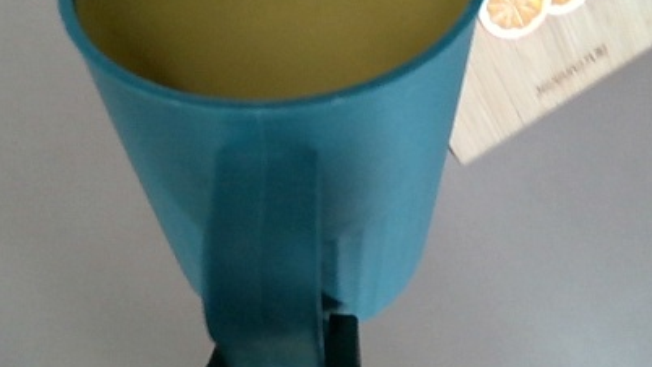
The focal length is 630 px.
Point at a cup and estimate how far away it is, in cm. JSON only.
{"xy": [268, 12], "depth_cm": 16.3}
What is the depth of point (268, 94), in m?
0.180
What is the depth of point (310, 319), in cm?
9.2
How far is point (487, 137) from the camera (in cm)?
55.3
